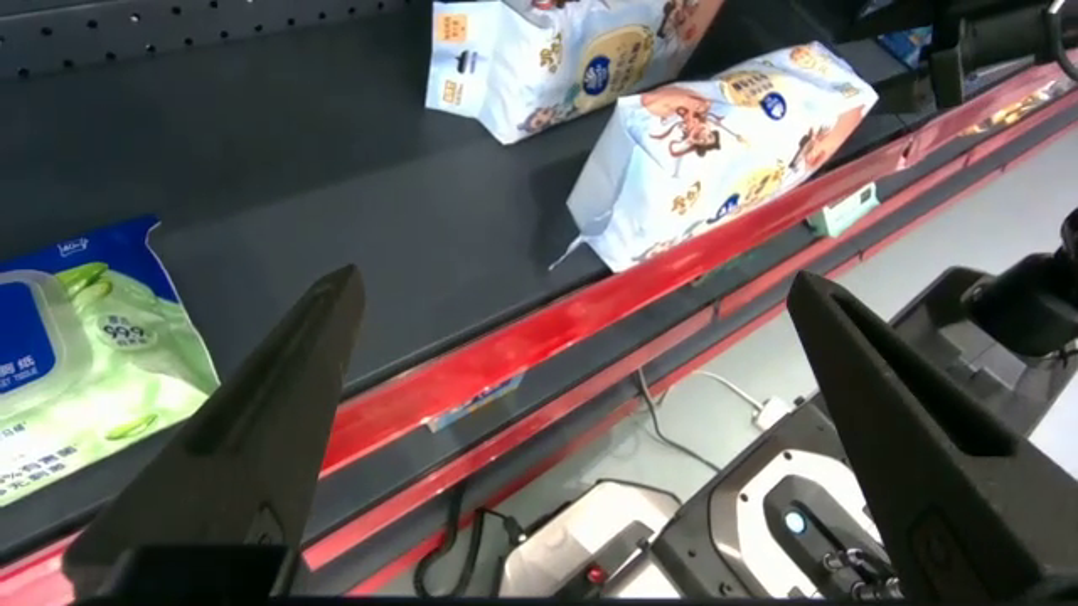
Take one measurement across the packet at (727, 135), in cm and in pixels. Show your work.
True span: about 22.9 cm
Edge pixels: (569, 208), (857, 76)
Span in pixels = sqrt((857 - 569)^2 + (208 - 76)^2) = 317 px
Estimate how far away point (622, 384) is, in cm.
127.3
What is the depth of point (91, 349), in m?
0.24
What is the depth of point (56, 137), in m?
0.35
